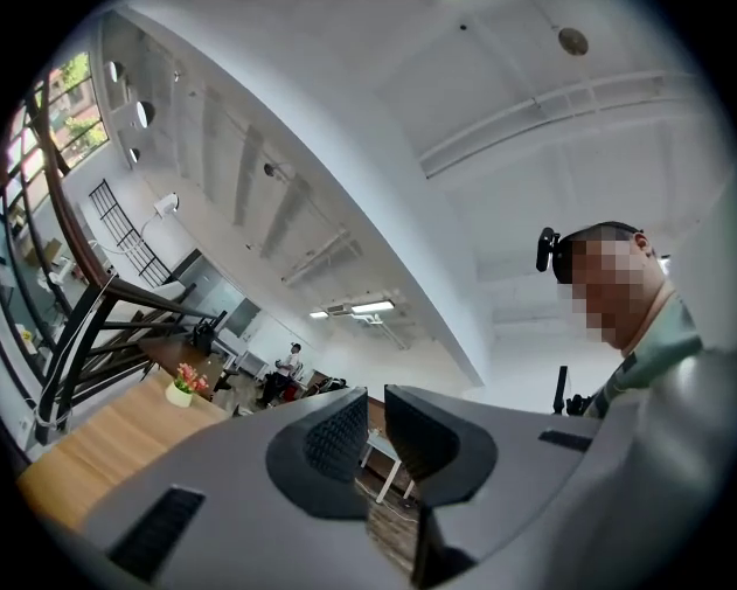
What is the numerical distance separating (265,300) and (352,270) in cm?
402.2

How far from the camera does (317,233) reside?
3.585 meters

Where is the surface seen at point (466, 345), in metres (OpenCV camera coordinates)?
(1.111, 0.570, 1.803)

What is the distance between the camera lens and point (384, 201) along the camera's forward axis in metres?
1.206

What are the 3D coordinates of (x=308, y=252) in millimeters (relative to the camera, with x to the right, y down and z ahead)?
(-1479, -1047, 4209)

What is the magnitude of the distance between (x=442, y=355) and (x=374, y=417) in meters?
2.000

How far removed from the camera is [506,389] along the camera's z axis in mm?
2062

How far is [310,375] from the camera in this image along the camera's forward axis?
20.372 ft

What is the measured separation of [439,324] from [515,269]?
145.8cm

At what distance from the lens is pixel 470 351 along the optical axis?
1864 millimetres

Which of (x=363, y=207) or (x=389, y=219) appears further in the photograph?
(x=389, y=219)

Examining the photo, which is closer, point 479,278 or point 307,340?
point 479,278

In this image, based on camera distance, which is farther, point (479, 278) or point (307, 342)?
point (307, 342)

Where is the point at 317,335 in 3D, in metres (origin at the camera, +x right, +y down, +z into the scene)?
(-2.030, 1.615, 6.722)

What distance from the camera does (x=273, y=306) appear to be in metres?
6.033

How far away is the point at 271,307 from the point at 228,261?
230.8cm

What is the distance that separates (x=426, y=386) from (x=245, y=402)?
11.886ft

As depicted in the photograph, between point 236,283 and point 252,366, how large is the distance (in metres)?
2.890

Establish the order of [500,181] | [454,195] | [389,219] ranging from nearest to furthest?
[389,219]
[500,181]
[454,195]

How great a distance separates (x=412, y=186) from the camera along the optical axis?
1.535m

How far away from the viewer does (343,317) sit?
18.726 feet

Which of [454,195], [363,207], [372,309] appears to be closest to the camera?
[363,207]

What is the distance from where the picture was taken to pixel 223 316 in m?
4.733
